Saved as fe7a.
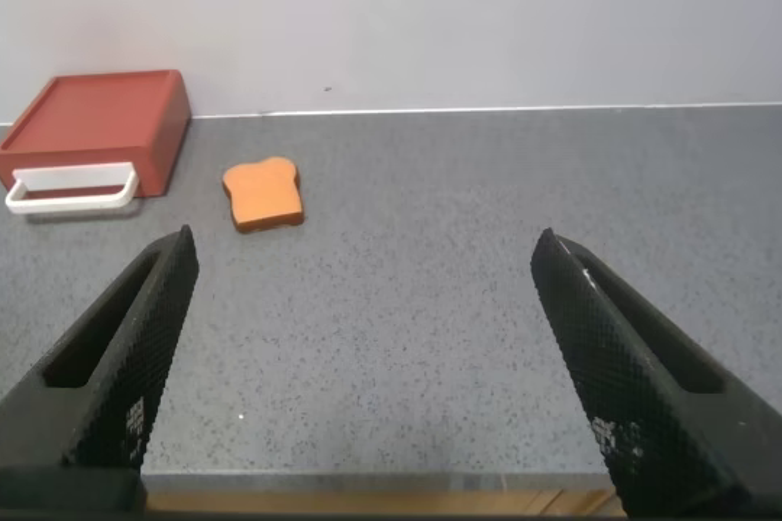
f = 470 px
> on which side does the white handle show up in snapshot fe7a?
left
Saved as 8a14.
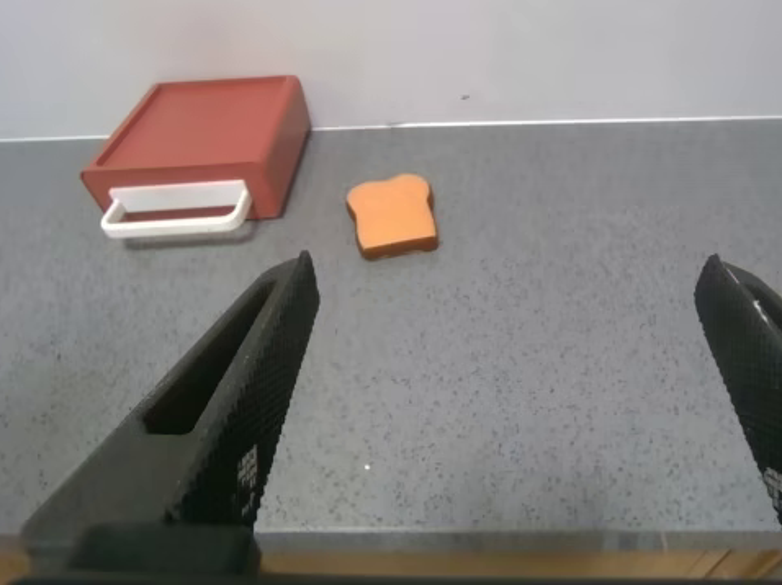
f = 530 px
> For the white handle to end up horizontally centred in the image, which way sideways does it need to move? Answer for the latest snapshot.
right
